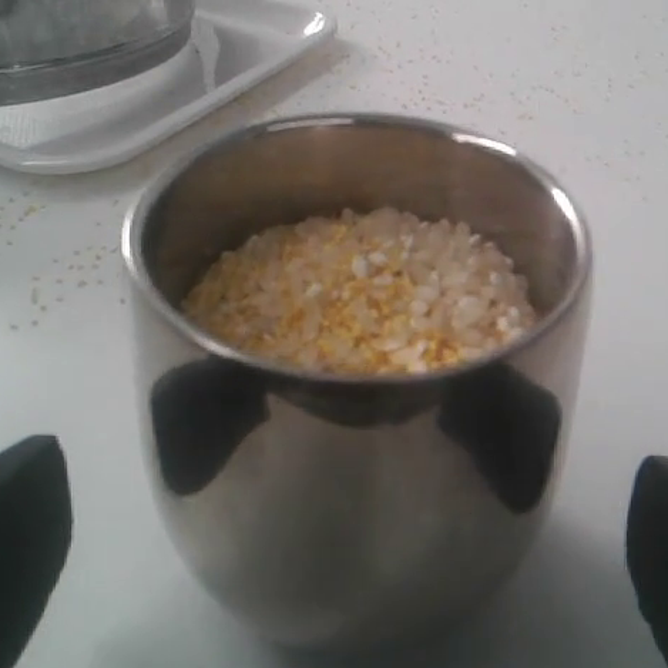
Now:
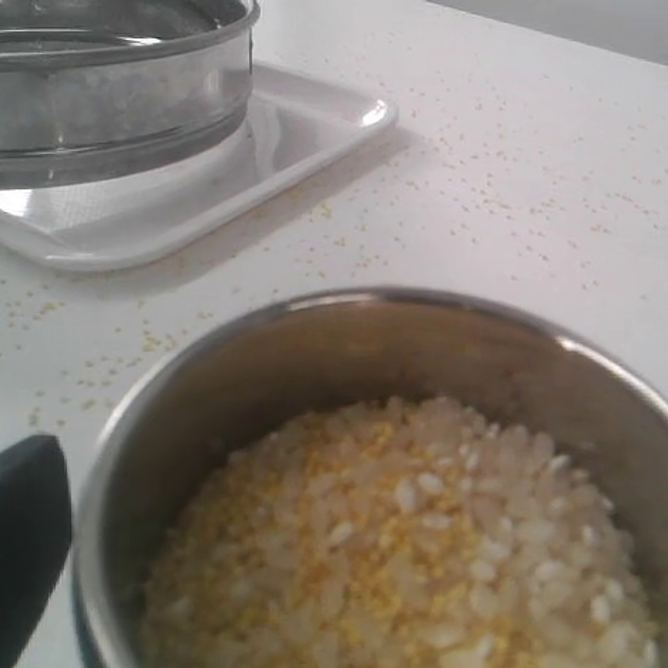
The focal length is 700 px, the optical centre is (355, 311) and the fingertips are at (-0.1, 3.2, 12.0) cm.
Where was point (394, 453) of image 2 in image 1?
[348, 242]
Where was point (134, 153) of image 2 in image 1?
[89, 68]
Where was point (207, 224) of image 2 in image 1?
[169, 127]
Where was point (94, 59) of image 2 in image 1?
out of view
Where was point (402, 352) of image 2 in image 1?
[351, 176]
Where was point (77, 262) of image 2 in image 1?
[53, 166]
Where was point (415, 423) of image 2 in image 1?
[364, 224]
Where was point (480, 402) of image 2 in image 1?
[414, 209]
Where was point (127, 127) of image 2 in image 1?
[82, 42]
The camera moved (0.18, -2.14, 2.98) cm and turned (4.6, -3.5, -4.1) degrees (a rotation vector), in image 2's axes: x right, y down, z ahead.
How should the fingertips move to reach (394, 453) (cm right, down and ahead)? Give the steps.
Same point in image 1: (348, 242)
Lens distortion: small
With the camera's turn undone = (348, 242) rotated by (-4.6, 3.5, 4.1) degrees = (394, 300)
Parallax in y = 300 - 453 = -153 px
Pixels from centre = 300 - 311 = -11 px
Depth = (focal length * move down - pixels from centre * move ahead) / parallax = (700 * (-2.14) - (-11) * 2.98) / (-153) = (-1498 - (-32.78)) / (-153) = -1465.22 / (-153) = 9.6 cm
Right of the camera = (x - centre x) * depth / focal length = (394 - 355) * 9.6 / 700 = 0.5 cm
Down from the camera = (y - centre y) * depth / focal length = (453 - 311) * 9.6 / 700 = 1.9 cm
Offset = (right, down, depth) - fingertips = (0.5, 1.9, 9.6) - (-0.1, 3.2, 12.0) = (0.6, -1.3, -2.4) cm
Is that point where the fingertips would close? no
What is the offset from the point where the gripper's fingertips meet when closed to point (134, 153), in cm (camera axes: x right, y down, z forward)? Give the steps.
Same point in image 1: (89, 68)
Lens distortion: small
With the camera's turn undone = (89, 68) rotated by (-4.6, 3.5, 4.1) degrees = (158, 118)
Parallax in y = 118 - 153 = -35 px
Pixels from centre = 118 - 311 = -193 px
Depth = (focal length * move down - pixels from centre * move ahead) / parallax = (700 * (-2.14) - (-193) * 2.98) / (-35) = (-1498 - (-575.14)) / (-35) = -922.86 / (-35) = 26.4 cm
Right of the camera = (x - centre x) * depth / focal length = (134 - 355) * 26.4 / 700 = -8.3 cm
Down from the camera = (y - centre y) * depth / focal length = (153 - 311) * 26.4 / 700 = -6.0 cm
Offset = (right, down, depth) - fingertips = (-8.3, -6.0, 26.4) - (-0.1, 3.2, 12.0) = (-8.2, -9.2, 14.4) cm
Is that point where the fingertips would close? no
